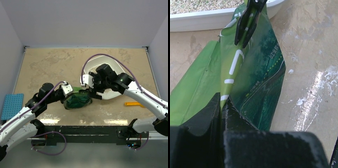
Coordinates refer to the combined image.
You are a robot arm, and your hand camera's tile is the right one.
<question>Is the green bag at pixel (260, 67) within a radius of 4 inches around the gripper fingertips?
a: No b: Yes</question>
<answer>b: Yes</answer>
